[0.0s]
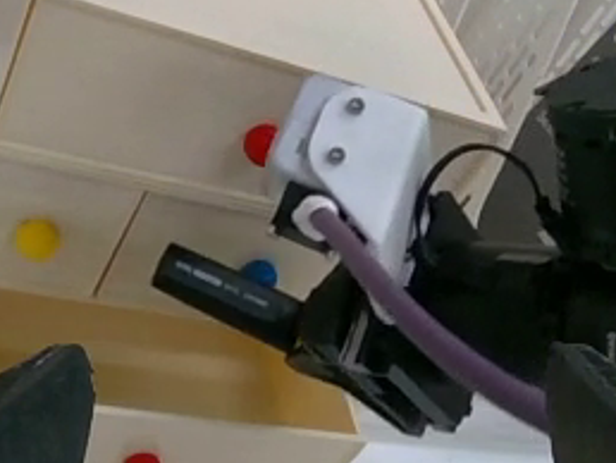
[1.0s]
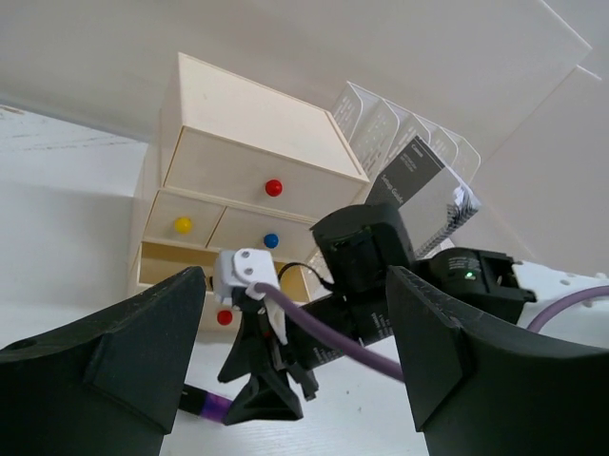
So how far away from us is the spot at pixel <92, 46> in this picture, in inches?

22.6 in.

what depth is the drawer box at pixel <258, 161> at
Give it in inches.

15.3 in.

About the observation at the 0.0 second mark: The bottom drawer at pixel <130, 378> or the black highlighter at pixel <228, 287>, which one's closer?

The black highlighter.

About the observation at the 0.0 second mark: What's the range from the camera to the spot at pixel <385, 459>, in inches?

23.6 in.

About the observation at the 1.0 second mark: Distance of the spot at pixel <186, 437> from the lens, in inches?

14.9 in.

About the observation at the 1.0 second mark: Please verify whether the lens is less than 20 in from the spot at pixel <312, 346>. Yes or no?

Yes.

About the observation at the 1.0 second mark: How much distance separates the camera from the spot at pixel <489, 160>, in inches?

40.0 in.

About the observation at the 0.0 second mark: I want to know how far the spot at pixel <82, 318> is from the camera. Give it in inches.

21.8 in.

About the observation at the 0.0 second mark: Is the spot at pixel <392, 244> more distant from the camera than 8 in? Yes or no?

Yes.

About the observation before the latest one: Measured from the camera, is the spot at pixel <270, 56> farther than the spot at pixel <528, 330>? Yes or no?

Yes.

